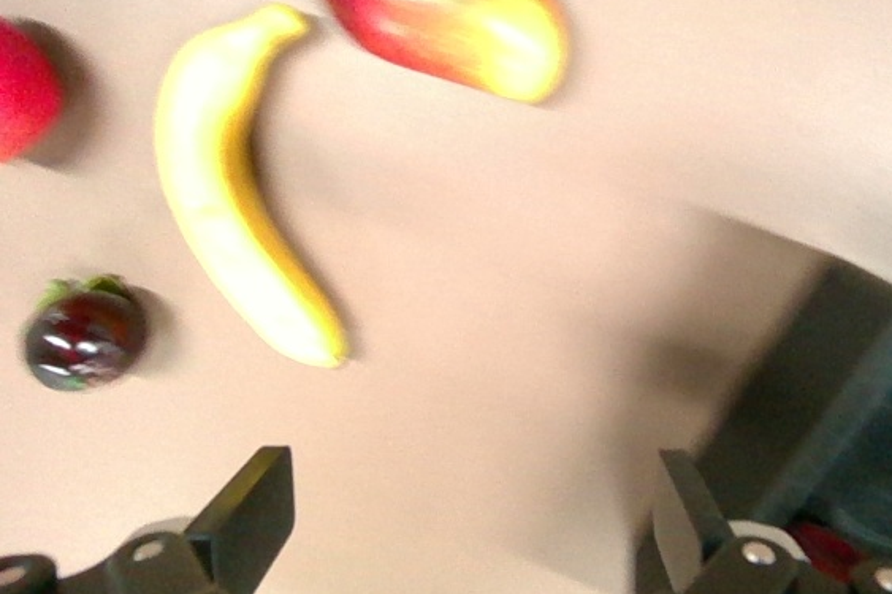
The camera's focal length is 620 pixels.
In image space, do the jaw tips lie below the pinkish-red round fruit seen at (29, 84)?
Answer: Yes.
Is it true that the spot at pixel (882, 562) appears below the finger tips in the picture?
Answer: Yes.
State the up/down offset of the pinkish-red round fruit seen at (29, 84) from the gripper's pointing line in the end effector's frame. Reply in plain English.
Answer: Nudge it 13.2 centimetres up.
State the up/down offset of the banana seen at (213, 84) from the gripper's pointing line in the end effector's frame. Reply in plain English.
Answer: Nudge it 13.1 centimetres up.
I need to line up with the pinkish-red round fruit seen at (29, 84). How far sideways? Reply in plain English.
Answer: Looks like 23.3 centimetres left.
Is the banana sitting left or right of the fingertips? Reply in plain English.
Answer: Should be left.
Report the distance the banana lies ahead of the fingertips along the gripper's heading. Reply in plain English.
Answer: About 14.7 centimetres.
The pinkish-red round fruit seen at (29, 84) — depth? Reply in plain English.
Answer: About 30.7 centimetres from the camera.
